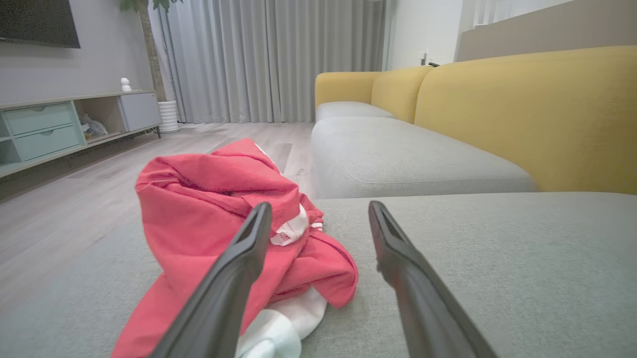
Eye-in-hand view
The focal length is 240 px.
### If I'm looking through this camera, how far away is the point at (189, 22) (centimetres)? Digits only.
308.8

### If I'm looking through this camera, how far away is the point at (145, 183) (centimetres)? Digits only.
19.3

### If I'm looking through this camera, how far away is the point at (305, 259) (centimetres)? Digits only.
20.3

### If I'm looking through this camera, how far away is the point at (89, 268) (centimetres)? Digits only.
28.6

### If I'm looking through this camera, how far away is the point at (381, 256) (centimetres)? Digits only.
8.7

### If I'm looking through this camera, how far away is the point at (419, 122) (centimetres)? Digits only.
152.4

